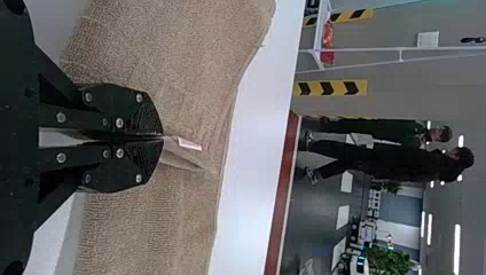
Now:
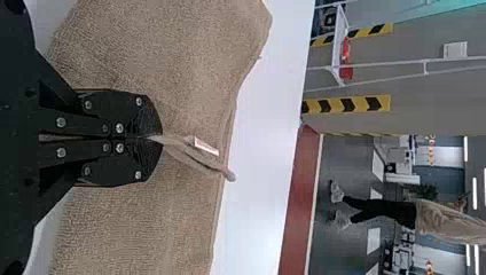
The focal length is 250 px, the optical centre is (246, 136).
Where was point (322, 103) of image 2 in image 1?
[302, 86]
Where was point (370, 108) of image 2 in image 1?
[348, 92]
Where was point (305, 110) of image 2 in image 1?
hidden
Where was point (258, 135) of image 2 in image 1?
[255, 117]
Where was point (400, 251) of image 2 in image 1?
[366, 226]
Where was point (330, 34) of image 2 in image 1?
[313, 17]
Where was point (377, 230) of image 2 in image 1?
[346, 208]
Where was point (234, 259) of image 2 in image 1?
[233, 231]
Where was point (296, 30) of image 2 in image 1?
[291, 14]
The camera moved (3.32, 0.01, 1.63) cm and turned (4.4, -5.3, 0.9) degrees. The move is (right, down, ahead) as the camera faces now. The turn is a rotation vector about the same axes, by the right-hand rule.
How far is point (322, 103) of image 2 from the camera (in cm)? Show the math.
Same point in image 1: (302, 86)
Lens distortion: small
Corrected for the turn = (302, 86) rotated by (-4.4, 5.3, -0.9) degrees = (325, 104)
Parallax in x = 325 - 322 = 3 px, too small to triangulate
Estimated depth: about 212.7 cm
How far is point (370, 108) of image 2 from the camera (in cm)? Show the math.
Same point in image 1: (348, 92)
Lens distortion: small
Corrected for the turn = (348, 92) rotated by (-4.4, 5.3, -0.9) degrees = (374, 108)
Parallax in x = 374 - 370 = 4 px, too small to triangulate
Estimated depth: about 191.2 cm
